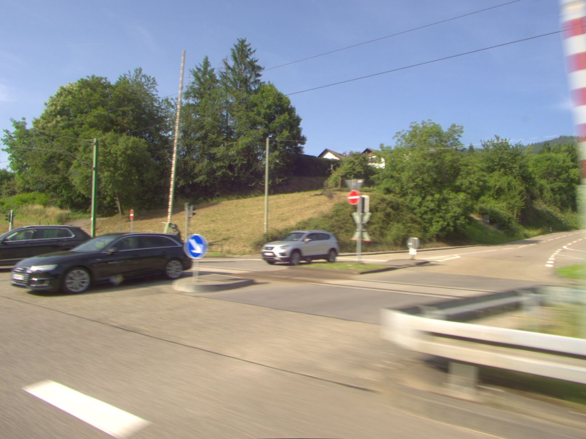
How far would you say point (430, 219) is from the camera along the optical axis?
135 feet

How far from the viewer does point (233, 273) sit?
12.5 m

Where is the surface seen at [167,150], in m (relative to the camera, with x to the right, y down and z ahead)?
(-15.92, -8.45, 45.81)

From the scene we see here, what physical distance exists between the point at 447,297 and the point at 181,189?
1755 inches

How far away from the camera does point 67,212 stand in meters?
41.3

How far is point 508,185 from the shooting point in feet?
214

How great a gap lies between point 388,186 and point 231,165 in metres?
23.7

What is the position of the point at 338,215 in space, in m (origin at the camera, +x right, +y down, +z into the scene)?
(4.28, -0.35, 33.39)

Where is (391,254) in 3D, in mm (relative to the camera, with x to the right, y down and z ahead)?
(7911, 2661, 28701)

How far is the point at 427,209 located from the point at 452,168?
6.00m

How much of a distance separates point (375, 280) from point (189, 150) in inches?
1697

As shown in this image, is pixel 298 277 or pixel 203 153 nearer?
pixel 298 277

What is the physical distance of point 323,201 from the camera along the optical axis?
122 ft

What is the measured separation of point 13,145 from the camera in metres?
45.2

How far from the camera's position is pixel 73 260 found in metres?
8.54

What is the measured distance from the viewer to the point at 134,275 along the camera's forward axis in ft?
32.3

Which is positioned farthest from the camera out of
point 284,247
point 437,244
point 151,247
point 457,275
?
point 437,244

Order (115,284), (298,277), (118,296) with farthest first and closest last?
1. (298,277)
2. (115,284)
3. (118,296)

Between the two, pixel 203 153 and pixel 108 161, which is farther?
pixel 203 153

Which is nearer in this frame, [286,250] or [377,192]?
[286,250]

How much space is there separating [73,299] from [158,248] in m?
2.07

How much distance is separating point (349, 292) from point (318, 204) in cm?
2758

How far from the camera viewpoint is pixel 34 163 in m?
41.7
